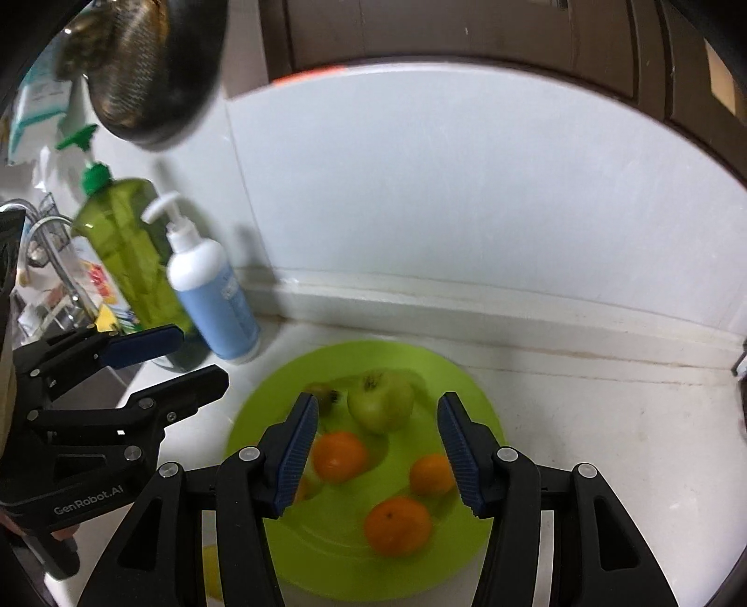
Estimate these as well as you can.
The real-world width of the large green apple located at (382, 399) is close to 5.0 cm.
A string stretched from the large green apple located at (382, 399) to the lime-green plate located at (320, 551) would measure 12.3 cm.
